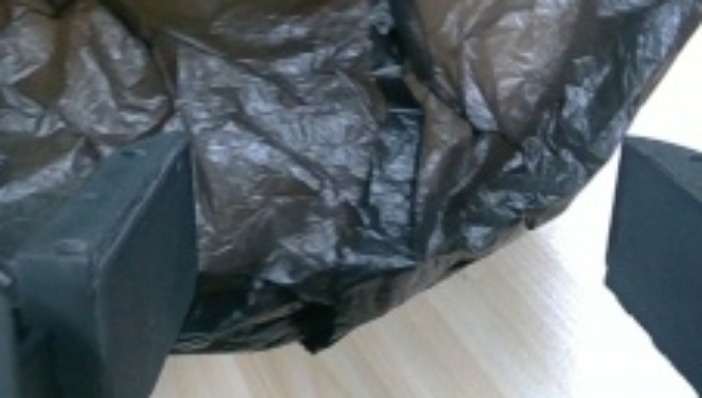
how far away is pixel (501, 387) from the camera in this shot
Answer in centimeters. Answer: Around 21 cm
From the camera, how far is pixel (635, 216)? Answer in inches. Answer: Around 4 in
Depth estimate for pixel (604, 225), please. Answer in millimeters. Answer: Around 235 mm
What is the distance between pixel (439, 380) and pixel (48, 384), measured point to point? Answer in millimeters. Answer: Around 162 mm
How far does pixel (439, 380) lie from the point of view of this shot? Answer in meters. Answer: Around 0.22 m
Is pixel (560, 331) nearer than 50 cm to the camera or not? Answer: Yes
